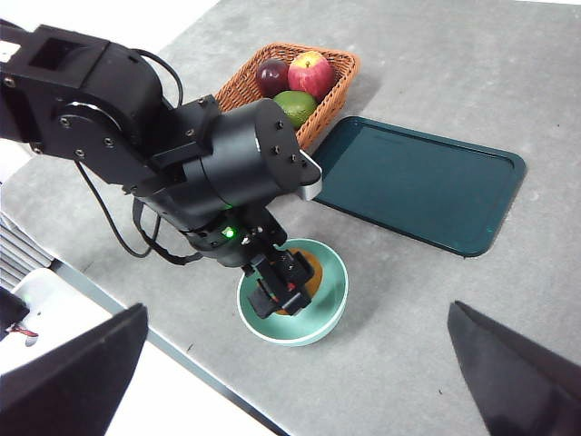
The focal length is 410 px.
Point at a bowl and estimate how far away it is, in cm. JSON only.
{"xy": [331, 309], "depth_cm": 43.3}
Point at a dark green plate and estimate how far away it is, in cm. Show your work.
Position in the image: (418, 186)
Endpoints: (320, 144), (507, 212)
Size in pixels = sqrt((507 - 320)^2 + (212 - 144)^2) = 199 px
Physical size: about 27.0 cm
Depth = focal length * physical size / size in pixels = 410 * 27.0 / 199 = 55.6 cm
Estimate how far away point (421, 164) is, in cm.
55.0
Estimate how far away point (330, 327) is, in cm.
40.4
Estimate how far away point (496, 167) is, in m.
0.52
